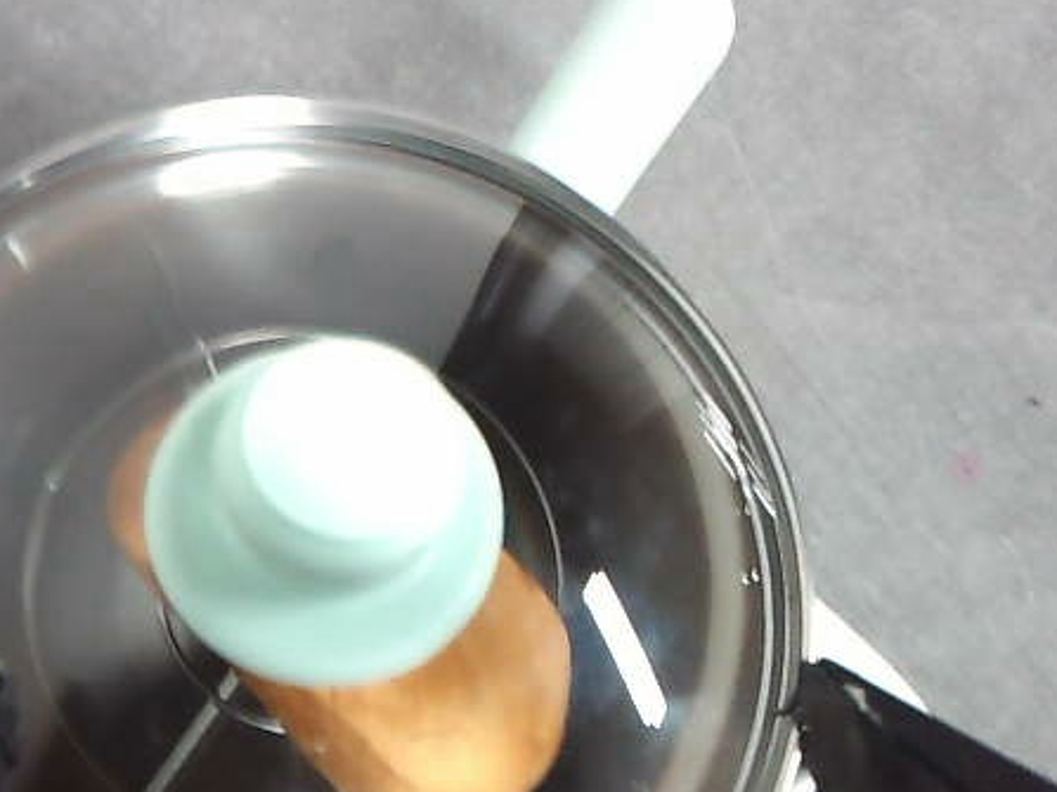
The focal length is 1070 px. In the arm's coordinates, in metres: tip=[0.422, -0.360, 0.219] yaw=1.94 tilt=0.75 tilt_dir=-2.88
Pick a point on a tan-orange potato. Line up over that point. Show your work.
Tan-orange potato: at (438, 700)
Spot straight below the gripper: (386, 745)
Gap right in the picture ≈ 0.008 m
Gap up in the picture ≈ 0.007 m
Picture right, in the arm's axes = (cos(yaw), sin(yaw)) = (cos(1.94), sin(1.94)) = (-0.361, 0.933)
Picture up, in the arm's axes = (-sin(yaw), cos(yaw)) = (-0.933, -0.361)
Move = gap right × picture right + gap up × picture up = 0.008 × (-0.361, 0.933) + 0.007 × (-0.933, -0.361) = (-0.009, 0.005) m
Goal = tip + move = (0.422, -0.360) + (-0.009, 0.005) = (0.413, -0.355) m
Length of the move = √((-0.009)² + 0.005²) = 0.010 m
Lined up before the move (within 0.02 m)? 0.010 < 0.02, so yes
